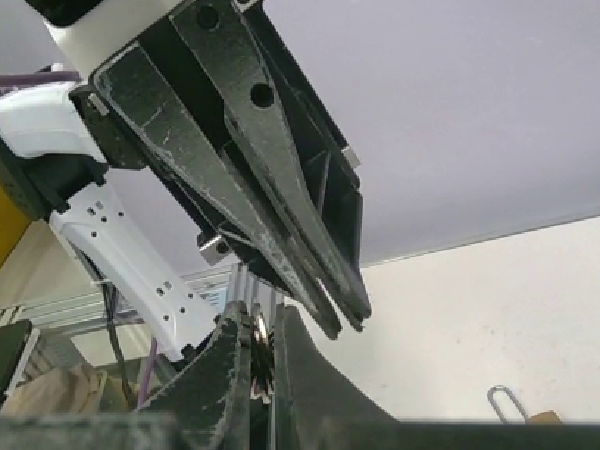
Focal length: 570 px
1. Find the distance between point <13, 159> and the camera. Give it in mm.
509 mm, roughly.
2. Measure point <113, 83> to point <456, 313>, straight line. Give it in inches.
Best guess: 23.6 in.
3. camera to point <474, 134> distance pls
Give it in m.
Maybe 0.810 m.
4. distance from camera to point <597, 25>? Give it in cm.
Somewhere near 72.5 cm.
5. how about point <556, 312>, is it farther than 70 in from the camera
no
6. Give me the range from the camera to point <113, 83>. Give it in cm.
The depth is 19.7 cm.
